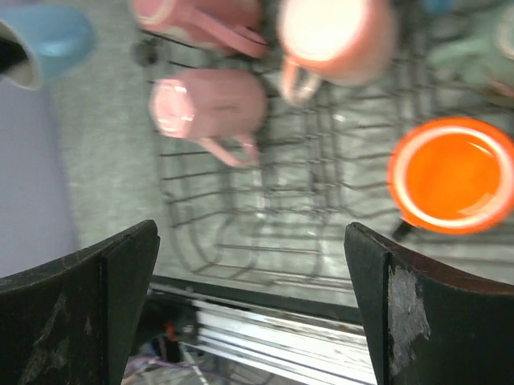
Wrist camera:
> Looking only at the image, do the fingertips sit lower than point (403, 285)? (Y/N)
N
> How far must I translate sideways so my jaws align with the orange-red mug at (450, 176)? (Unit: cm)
Right: 14 cm
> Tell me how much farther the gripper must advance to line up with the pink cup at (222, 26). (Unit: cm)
~24 cm
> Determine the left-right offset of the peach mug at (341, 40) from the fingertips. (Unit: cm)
Right: 6 cm
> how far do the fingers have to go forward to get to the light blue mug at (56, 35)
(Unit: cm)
~28 cm
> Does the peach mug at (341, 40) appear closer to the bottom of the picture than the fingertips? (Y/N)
N
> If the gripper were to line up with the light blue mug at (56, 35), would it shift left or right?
Left
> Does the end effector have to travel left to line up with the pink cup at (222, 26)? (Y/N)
Y
